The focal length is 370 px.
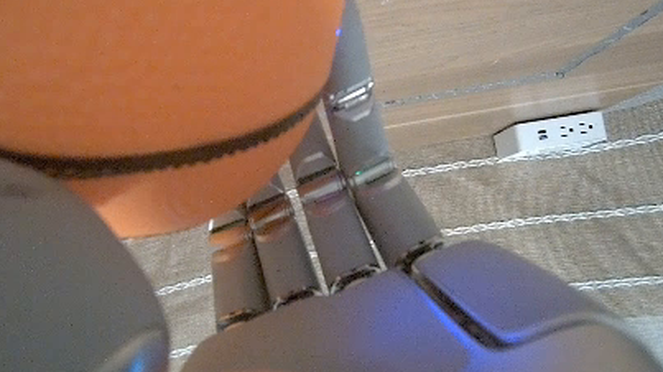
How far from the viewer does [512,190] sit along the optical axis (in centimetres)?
66.8

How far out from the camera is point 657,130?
0.667 metres

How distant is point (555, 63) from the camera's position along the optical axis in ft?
1.444

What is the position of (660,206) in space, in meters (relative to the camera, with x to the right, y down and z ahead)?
(0.516, 0.033, 0.654)

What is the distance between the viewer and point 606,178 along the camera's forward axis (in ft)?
2.170

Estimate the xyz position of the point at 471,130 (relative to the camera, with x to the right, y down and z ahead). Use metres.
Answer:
(0.224, -0.081, 0.643)

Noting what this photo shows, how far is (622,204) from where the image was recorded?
0.656 m

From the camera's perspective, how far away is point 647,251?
0.648 meters

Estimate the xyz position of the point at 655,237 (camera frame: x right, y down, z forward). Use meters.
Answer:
(0.508, 0.079, 0.650)

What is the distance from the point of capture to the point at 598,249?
0.650 meters

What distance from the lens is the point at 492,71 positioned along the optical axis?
433 millimetres

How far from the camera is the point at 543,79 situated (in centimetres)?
48.0

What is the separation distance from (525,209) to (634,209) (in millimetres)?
160
